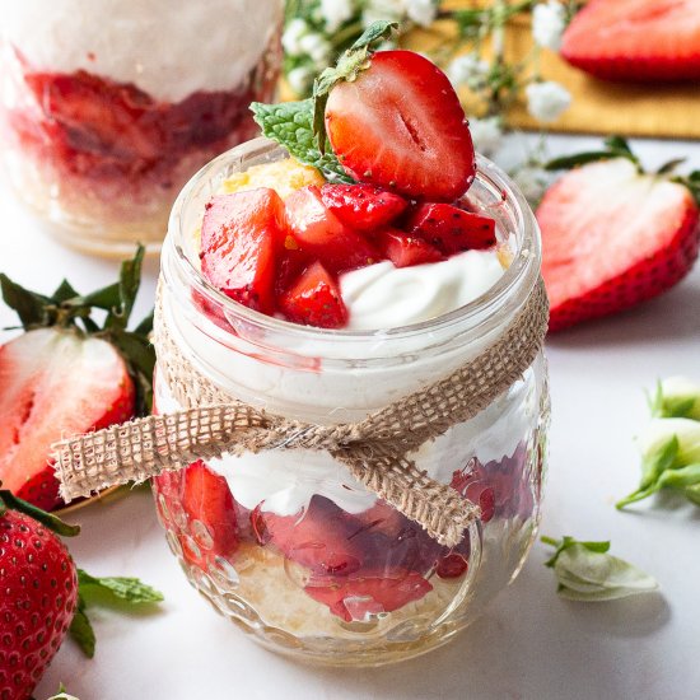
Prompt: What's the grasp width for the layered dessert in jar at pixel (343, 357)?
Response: roughly 7 cm

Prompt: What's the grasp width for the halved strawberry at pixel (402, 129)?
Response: roughly 3 cm

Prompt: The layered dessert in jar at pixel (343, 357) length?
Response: roughly 12 cm

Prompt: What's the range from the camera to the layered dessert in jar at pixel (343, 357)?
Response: roughly 34 cm

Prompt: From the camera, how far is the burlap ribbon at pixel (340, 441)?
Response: roughly 35 cm

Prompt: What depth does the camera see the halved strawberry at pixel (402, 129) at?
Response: roughly 36 cm

